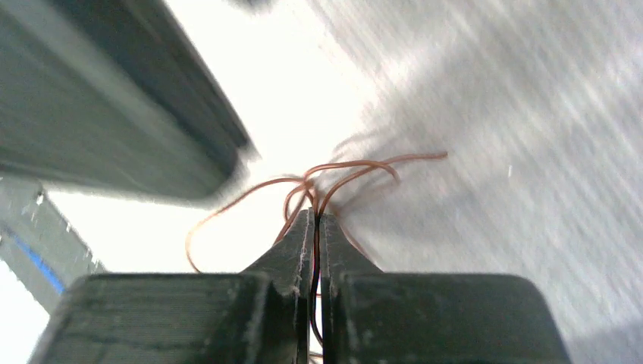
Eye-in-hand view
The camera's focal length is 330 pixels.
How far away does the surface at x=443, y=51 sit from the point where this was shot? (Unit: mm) 119 mm.
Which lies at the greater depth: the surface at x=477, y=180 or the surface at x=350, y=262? The surface at x=477, y=180.
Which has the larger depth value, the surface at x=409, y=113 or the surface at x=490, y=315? The surface at x=409, y=113.
